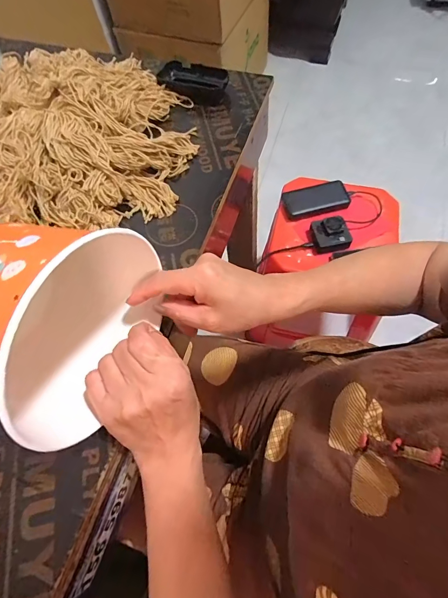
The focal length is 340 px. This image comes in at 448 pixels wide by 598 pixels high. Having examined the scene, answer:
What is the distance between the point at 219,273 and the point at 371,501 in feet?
0.64

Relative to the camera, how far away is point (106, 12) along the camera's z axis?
1.08 meters

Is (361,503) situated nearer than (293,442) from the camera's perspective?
Yes

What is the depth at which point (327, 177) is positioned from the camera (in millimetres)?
1590

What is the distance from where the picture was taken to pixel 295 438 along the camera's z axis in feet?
1.21

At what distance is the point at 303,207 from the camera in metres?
0.80

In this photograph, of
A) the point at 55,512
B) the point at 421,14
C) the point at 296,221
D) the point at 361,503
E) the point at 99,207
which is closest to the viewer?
the point at 361,503

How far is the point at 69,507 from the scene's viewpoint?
30.1 centimetres

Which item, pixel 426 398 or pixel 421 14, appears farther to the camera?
pixel 421 14

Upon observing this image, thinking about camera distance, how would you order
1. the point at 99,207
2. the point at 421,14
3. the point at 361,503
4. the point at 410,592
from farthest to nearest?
1. the point at 421,14
2. the point at 99,207
3. the point at 361,503
4. the point at 410,592

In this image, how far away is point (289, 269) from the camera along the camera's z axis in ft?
2.47

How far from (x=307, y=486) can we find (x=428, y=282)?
25.0cm

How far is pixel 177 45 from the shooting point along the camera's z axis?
111.8 centimetres

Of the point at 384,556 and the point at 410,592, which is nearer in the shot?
the point at 410,592

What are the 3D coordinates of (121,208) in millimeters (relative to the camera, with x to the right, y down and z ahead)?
(-127, -117, 413)

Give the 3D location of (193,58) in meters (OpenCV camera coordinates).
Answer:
(-0.113, -0.901, 1.159)

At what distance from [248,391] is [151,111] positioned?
1.401ft

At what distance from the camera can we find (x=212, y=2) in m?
0.92

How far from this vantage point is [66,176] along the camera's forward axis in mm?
400

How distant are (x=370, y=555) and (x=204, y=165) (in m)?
0.41

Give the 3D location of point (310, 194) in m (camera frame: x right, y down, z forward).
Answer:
(0.214, -0.264, 0.804)

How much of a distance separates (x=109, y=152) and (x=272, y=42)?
1.67 meters

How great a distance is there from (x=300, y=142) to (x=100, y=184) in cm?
135.2
